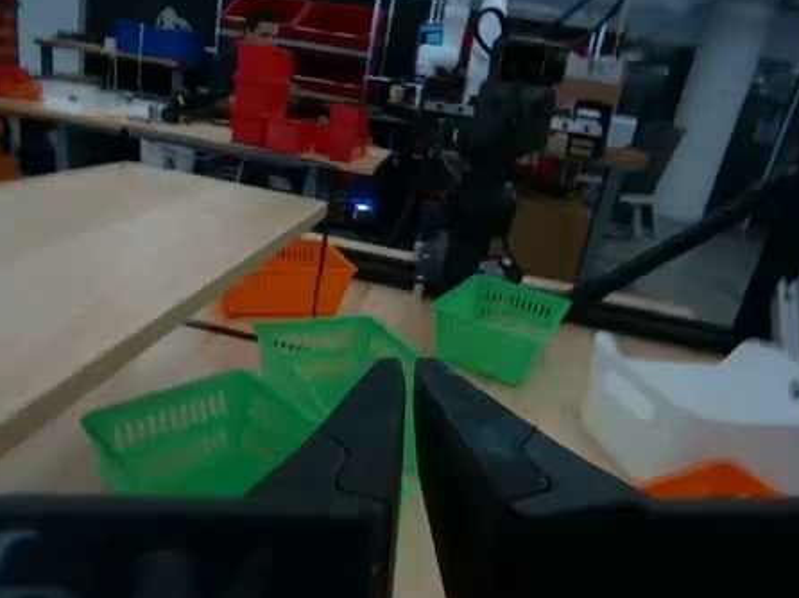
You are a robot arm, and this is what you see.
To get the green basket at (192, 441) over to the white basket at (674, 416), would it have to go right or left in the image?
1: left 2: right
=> 2
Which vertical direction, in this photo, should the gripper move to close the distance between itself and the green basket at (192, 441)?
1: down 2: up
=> 1
